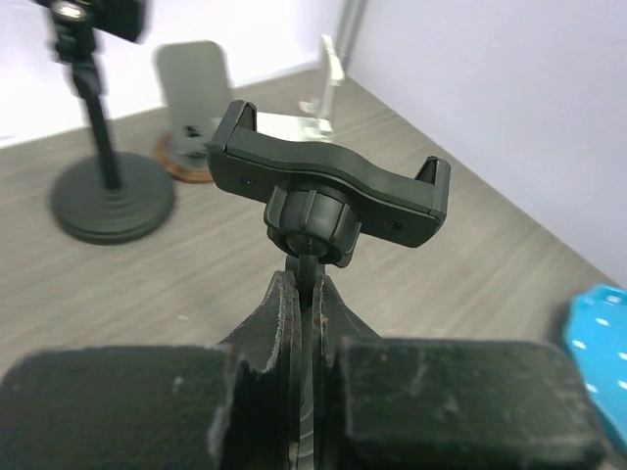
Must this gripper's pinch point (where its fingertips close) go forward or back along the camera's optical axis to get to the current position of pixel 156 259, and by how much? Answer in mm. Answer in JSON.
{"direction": "forward", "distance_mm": 194}

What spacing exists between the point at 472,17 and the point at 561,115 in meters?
0.171

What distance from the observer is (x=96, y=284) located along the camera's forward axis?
317 mm

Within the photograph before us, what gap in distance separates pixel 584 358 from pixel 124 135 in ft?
1.739

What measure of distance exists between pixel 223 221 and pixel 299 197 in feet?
0.928

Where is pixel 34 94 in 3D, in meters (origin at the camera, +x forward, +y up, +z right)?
(0.416, 0.156, -0.306)

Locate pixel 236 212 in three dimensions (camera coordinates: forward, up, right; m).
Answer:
(0.397, 0.025, -0.080)

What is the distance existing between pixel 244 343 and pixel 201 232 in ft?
1.010

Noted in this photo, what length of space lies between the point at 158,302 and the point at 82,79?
175 millimetres

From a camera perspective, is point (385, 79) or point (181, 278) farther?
point (385, 79)

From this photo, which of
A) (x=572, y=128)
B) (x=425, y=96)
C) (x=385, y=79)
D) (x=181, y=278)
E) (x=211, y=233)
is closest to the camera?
(x=181, y=278)

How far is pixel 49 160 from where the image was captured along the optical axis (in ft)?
1.274

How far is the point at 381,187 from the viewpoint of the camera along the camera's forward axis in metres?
0.114

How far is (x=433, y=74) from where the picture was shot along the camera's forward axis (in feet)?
1.874

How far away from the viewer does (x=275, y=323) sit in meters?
0.094

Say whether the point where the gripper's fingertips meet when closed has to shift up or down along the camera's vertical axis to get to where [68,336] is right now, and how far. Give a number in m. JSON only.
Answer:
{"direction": "down", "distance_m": 0.057}

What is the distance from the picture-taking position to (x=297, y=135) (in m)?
0.482

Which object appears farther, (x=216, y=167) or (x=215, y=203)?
(x=215, y=203)

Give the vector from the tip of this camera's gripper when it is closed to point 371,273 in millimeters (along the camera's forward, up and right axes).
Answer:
(234, -18, 60)

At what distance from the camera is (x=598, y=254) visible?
50.1 centimetres

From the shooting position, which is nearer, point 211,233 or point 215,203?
point 211,233

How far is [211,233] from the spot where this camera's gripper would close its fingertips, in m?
0.246

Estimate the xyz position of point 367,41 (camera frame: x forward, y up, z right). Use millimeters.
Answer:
(630, 323, 88)

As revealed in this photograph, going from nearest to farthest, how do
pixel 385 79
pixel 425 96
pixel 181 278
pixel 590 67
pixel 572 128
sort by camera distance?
pixel 181 278 → pixel 590 67 → pixel 572 128 → pixel 425 96 → pixel 385 79

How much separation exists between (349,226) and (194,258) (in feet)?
0.868

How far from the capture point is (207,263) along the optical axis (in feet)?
1.154

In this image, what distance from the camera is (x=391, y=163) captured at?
50.3cm
